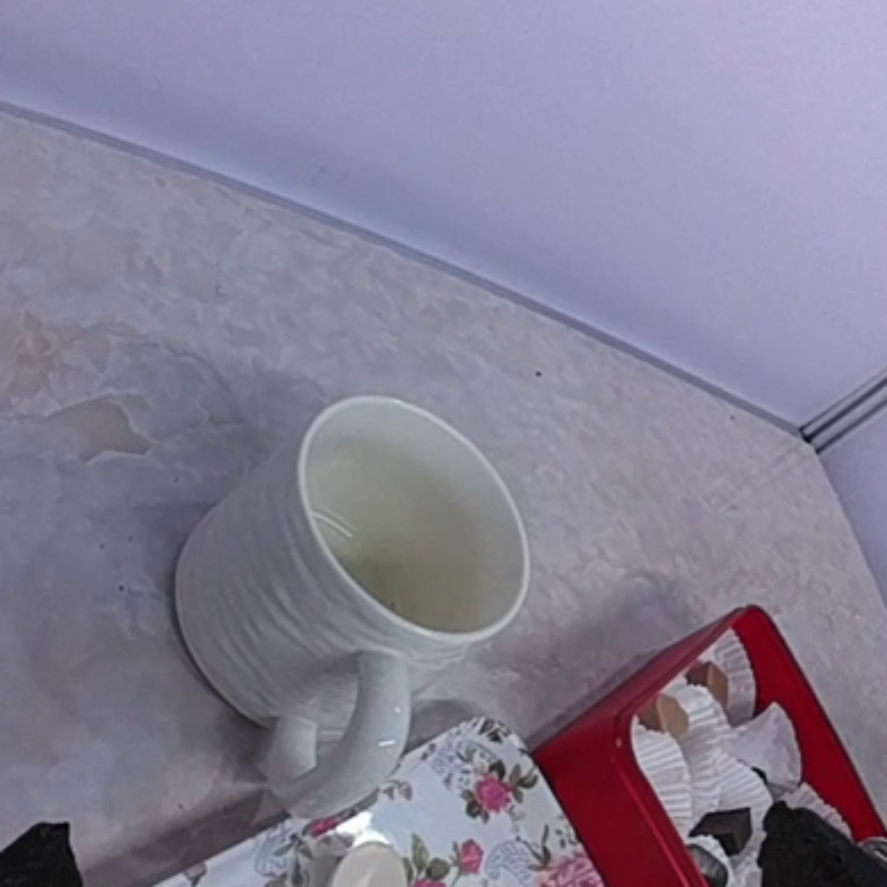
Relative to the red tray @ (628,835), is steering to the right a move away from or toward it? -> toward
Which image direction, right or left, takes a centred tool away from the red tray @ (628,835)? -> left
